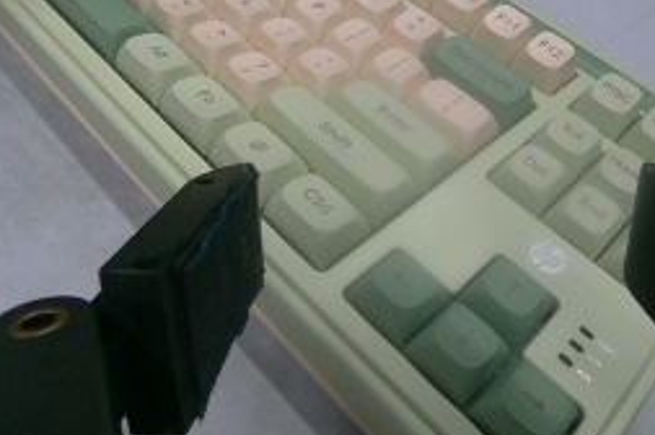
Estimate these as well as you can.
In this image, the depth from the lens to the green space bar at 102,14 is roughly 17.1 cm.
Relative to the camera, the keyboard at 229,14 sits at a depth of 18.5 cm.
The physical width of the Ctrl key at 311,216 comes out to 2.2 cm.
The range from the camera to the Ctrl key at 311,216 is 13.8 cm.
